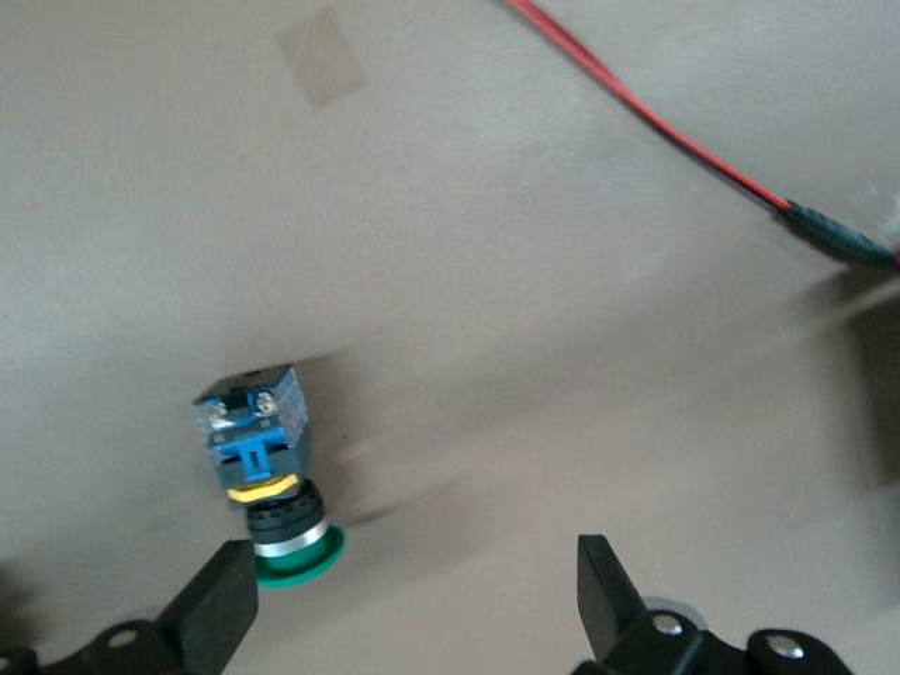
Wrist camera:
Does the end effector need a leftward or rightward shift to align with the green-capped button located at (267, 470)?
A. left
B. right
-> A.
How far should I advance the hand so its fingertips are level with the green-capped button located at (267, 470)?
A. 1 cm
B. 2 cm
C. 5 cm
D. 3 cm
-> D.
